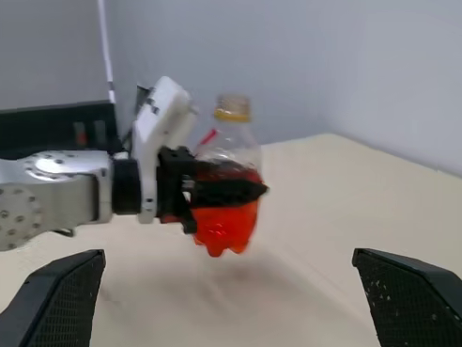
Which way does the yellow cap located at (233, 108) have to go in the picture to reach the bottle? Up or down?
down
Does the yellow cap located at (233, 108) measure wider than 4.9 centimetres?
no
